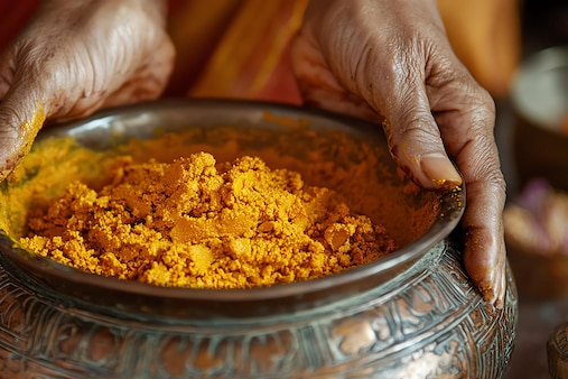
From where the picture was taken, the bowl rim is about 48 centimeters away.
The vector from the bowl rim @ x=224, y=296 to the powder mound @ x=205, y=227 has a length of 8 centimeters.
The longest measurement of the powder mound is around 16 centimeters.
